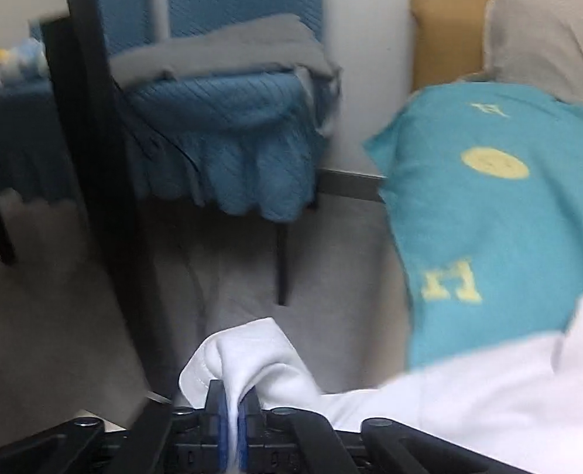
The depth at the spot at pixel (x=225, y=105) is 24.5 in.
In the real scene, the spot at pixel (x=232, y=120) and the spot at pixel (x=225, y=105) are separated by 1.1 in, point to point.
Between the spot at pixel (x=29, y=234) and the spot at pixel (x=44, y=15), the one more in the foreground is the spot at pixel (x=44, y=15).
Of the spot at pixel (x=67, y=67) and the spot at pixel (x=456, y=24), the one with the larger depth is the spot at pixel (x=456, y=24).
